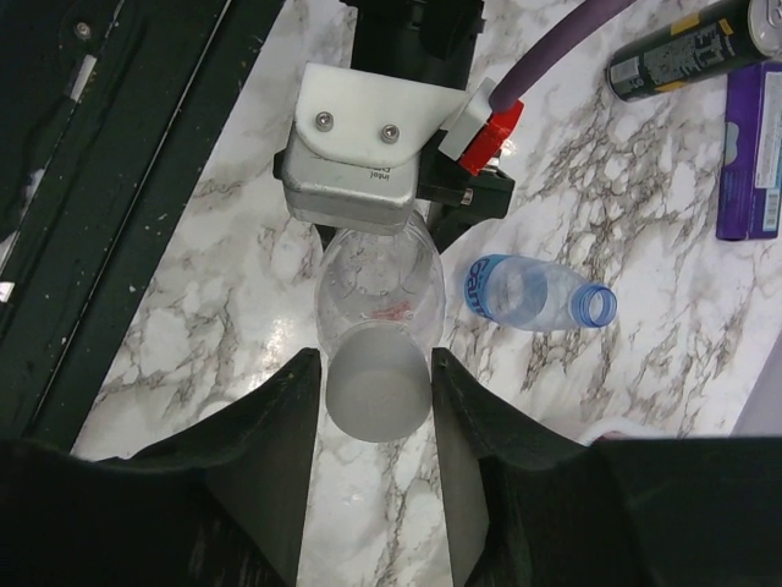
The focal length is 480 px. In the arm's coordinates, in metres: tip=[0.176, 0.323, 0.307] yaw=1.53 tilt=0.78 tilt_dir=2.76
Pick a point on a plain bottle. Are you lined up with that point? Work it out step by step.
Plain bottle: at (379, 284)
Going straight down, the gripper lands at: (374, 359)
Offset right in the image ≈ 0.015 m
Offset up in the image ≈ 0.018 m
Image right, in the arm's axes = (cos(yaw), sin(yaw)) = (cos(1.53), sin(1.53)) = (0.041, 0.999)
Image up, in the arm's axes = (-sin(yaw), cos(yaw)) = (-0.999, 0.041)
Move = offset right · image right + offset up · image up = 0.015 · (0.041, 0.999) + 0.018 · (-0.999, 0.041) = (-0.017, 0.016) m
Goal = tip + move = (0.176, 0.323) + (-0.017, 0.016) = (0.159, 0.339) m
Distance to move = √((-0.017)² + 0.016²) = 0.023 m
Lined up (within 0.02 m)? 0.023 ≥ 0.02, so no
